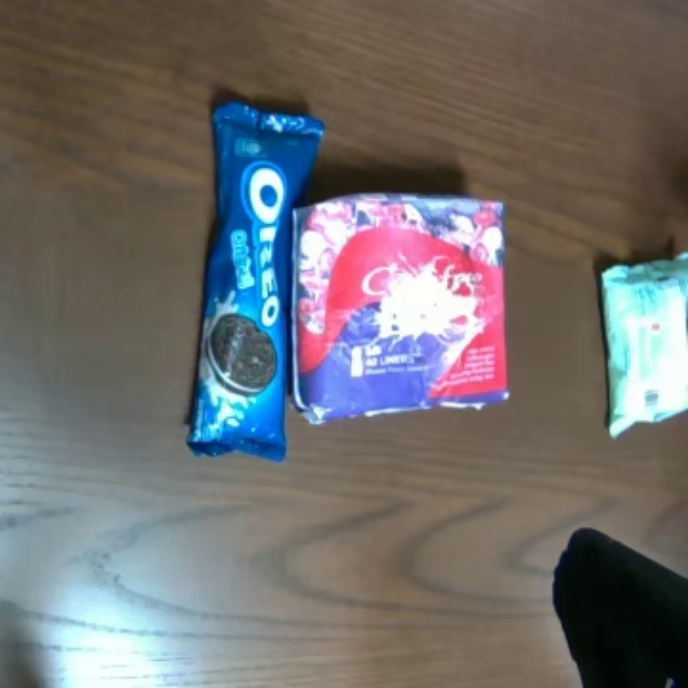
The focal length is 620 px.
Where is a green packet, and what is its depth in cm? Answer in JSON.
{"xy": [654, 383], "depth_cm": 46.5}
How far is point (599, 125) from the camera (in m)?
0.447
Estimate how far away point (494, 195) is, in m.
0.423
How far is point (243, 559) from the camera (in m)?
0.388
